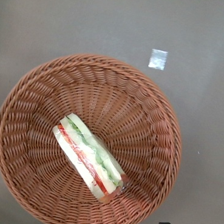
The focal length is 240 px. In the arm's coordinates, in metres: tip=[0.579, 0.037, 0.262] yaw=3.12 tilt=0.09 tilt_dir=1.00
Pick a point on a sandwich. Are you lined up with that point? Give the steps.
Sandwich: at (89, 157)
Where the gripper would land: (102, 146)
Error right in the picture: about -0.019 m
Error up in the picture: about -0.014 m
Picture right, in the arm's axes = (cos(yaw), sin(yaw)) = (cos(3.12), sin(3.12)) = (-1.000, 0.022)
Picture up, in the arm's axes = (-sin(yaw), cos(yaw)) = (-0.022, -1.000)
Move = error right * picture right + error up * picture up = -0.019 * (-1.000, 0.022) + (-0.014) * (-0.022, -1.000) = (0.019, 0.014) m
Goal = tip + move = (0.579, 0.037) + (0.019, 0.014) = (0.598, 0.051) m
Distance to move = sqrt(0.019^2 + 0.014^2) = 0.024 m
Lined up (within 0.02 m)? 0.024 >= 0.02, so no
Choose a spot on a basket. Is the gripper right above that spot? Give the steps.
Basket: at (30, 113)
Where the gripper would land: (102, 146)
Error right in the picture: about -0.124 m
Error up in the picture: about 0.040 m
Picture right, in the arm's axes = (cos(yaw), sin(yaw)) = (cos(3.12), sin(3.12)) = (-1.000, 0.022)
Picture up, in the arm's axes = (-sin(yaw), cos(yaw)) = (-0.022, -1.000)
Move = error right * picture right + error up * picture up = -0.124 * (-1.000, 0.022) + 0.040 * (-0.022, -1.000) = (0.123, -0.043) m
Goal = tip + move = (0.579, 0.037) + (0.123, -0.043) = (0.702, -0.006) m
Distance to move = sqrt(0.123^2 + (-0.043)^2) = 0.130 m
Lined up (within 0.02 m)? 0.130 >= 0.02, so no
